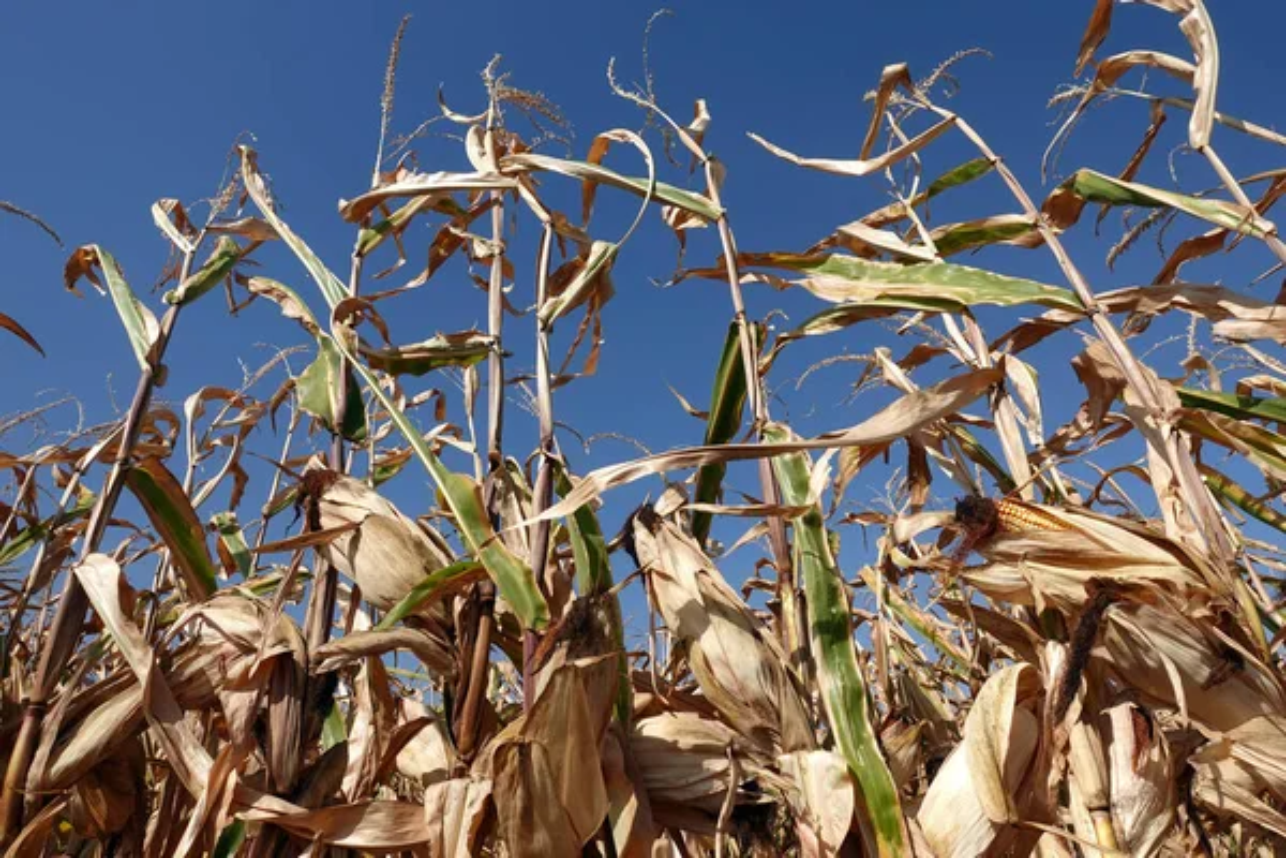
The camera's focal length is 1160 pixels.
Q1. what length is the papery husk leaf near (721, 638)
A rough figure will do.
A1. 28 cm

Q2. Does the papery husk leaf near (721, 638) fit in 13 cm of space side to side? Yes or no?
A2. Yes

